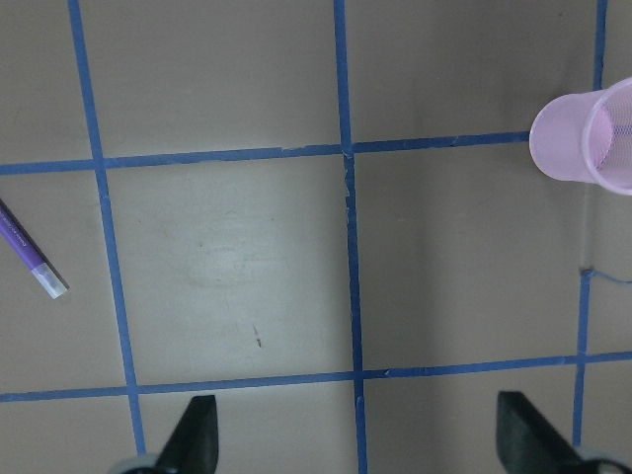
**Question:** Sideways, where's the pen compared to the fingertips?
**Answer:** Left 0.313 meters.

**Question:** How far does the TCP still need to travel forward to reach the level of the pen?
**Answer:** 0.291 meters.

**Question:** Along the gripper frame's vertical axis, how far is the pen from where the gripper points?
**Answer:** Up 0.033 meters.

